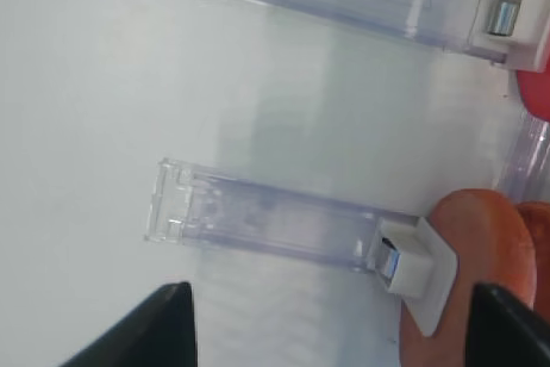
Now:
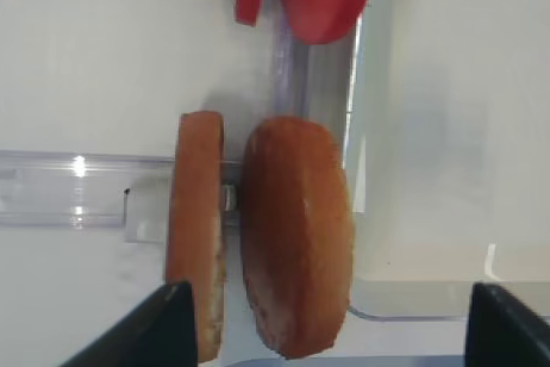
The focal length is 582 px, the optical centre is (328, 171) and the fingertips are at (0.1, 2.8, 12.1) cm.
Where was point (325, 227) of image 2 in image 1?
out of view
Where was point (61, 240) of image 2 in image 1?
[300, 271]
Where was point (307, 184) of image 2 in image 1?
out of view
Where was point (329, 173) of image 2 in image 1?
out of view
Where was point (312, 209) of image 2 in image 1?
out of view
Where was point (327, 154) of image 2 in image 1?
out of view
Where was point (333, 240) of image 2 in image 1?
out of view
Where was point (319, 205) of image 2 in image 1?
out of view
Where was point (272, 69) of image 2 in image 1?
[515, 147]
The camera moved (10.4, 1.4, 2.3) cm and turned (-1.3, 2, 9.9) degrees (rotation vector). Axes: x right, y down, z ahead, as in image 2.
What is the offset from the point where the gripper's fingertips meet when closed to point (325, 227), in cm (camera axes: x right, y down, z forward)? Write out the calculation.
Same point in image 1: out of view, so can't triangulate
Estimated depth ≈ 19.0 cm
Right of the camera = (x - centre x) · depth / focal length = (325 - 328) · 19.0 / 582 = -0.1 cm
Down from the camera = (y - centre y) · depth / focal length = (227 - 171) · 19.0 / 582 = 1.8 cm
Offset = (right, down, depth) - fingertips = (-0.1, 1.8, 19.0) - (0.1, 2.8, 12.1) = (-0.2, -1.0, 6.9) cm
Between the fingers? no
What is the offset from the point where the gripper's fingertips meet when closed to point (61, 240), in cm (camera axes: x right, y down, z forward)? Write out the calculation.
Same point in image 1: (300, 271)
Lens distortion: small
Without the rotation = (300, 271) rotated by (1.3, -2, -9.9) degrees = (296, 263)
Shift in x = 296 - 61 = 235 px
Pixels from centre = 296 - 328 = -32 px
Depth = (focal length · move right - pixels from centre · move ahead) / shift = (582 · 10.4 - (-32) · 2.3) / 235 = (6052.8 - (-73.6)) / 235 = 6126.4 / 235 = 26.1 cm
Right of the camera ≈ -11.8 cm
Down from the camera ≈ 3.0 cm
Offset = (right, down, depth) - fingertips = (-11.8, 3.0, 26.1) - (0.1, 2.8, 12.1) = (-11.9, 0.2, 14.0) cm
Between the fingers? no
